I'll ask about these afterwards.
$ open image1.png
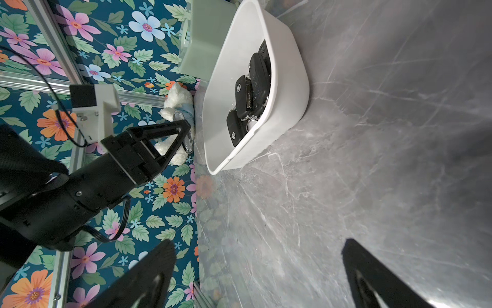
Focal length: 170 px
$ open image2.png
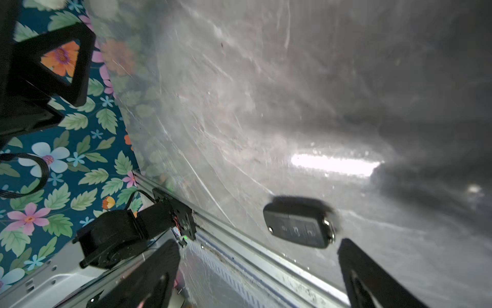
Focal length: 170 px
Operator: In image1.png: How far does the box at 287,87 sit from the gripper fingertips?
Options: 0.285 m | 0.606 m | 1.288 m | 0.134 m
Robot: 0.134 m
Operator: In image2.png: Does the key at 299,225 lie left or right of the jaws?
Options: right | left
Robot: right
